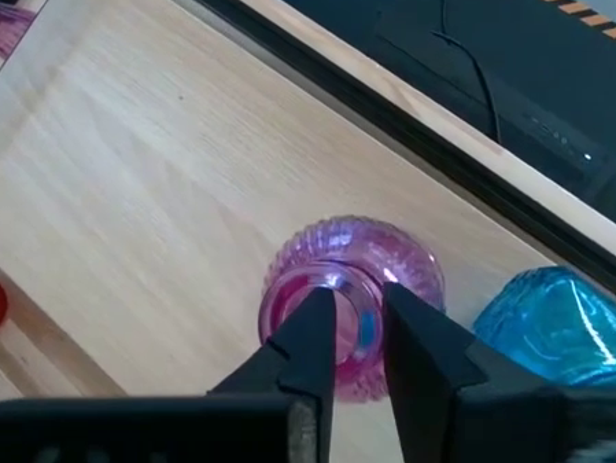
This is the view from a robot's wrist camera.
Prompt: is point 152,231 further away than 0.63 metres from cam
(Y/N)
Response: N

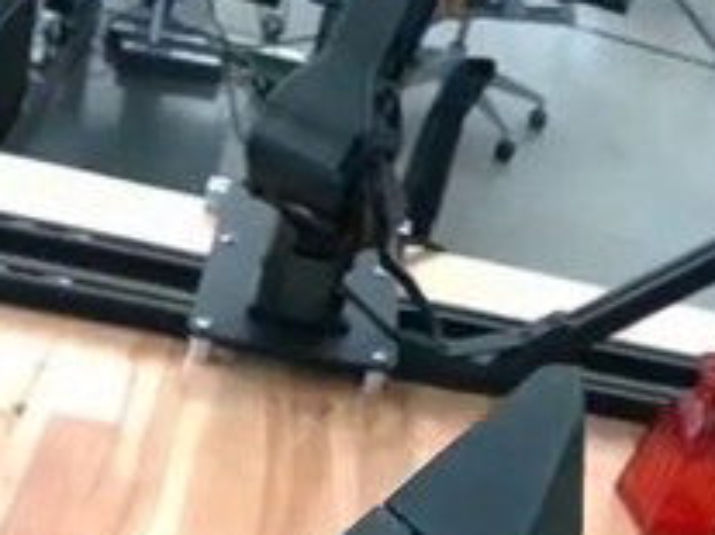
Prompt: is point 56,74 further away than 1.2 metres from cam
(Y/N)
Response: Y

